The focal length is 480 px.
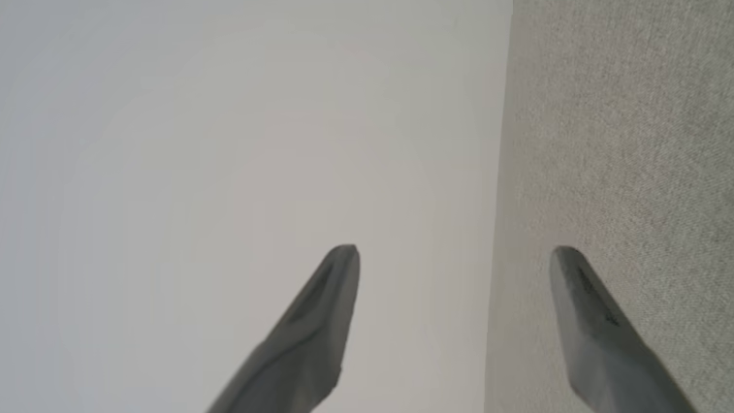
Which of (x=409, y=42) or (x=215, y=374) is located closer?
(x=409, y=42)

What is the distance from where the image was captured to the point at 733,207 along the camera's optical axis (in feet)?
0.403

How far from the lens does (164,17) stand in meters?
0.570

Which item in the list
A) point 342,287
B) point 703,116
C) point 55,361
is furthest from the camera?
point 55,361

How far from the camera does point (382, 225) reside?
28.21 inches

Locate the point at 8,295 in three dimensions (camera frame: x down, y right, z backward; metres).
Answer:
(0.125, -0.505, -0.773)

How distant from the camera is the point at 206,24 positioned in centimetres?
57.3

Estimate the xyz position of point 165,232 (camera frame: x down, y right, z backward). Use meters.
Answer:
(0.034, -0.273, -0.720)

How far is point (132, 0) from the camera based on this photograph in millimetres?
561

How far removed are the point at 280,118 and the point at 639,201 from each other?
520 mm

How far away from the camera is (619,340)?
75 mm

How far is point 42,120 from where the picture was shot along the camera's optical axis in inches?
24.98

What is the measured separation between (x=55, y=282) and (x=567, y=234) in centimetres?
76.0

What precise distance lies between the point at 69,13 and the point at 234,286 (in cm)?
41.0

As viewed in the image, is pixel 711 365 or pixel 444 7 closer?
pixel 711 365

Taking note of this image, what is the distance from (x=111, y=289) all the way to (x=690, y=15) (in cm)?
81.1

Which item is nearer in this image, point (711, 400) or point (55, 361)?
point (711, 400)

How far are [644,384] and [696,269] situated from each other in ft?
0.321

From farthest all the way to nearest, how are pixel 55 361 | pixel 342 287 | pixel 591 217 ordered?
1. pixel 55 361
2. pixel 591 217
3. pixel 342 287

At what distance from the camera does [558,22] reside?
0.763 ft

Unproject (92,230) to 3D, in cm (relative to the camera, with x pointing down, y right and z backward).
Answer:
(3.1, -36.6, -71.9)

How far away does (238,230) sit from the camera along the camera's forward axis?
71.9 cm

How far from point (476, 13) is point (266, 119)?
29.4cm
